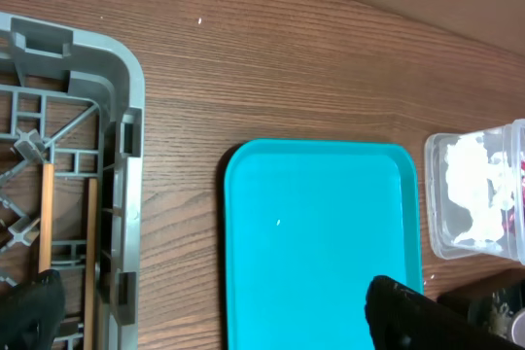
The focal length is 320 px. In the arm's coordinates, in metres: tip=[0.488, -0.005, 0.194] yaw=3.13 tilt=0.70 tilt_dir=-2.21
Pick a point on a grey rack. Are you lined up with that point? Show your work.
Grey rack: pixel (48, 50)
Where the gripper would land, going straight down: (140, 247)
Error right in the picture ≈ -0.053 m
Error up in the picture ≈ 0.116 m
Picture right, in the arm's axes = (cos(yaw), sin(yaw)) = (cos(3.13), sin(3.13)) = (-1.000, 0.012)
Picture up, in the arm's axes = (-sin(yaw), cos(yaw)) = (-0.012, -1.000)
Move = error right * picture right + error up * picture up = -0.053 * (-1.000, 0.012) + 0.116 * (-0.012, -1.000) = (0.052, -0.117) m
Target = tip + move = (0.488, -0.005) + (0.052, -0.117) = (0.540, -0.122) m
Distance to move = sqrt(0.052^2 + (-0.117)^2) = 0.128 m
Lined up (within 0.02 m)? 0.128 >= 0.02, so no
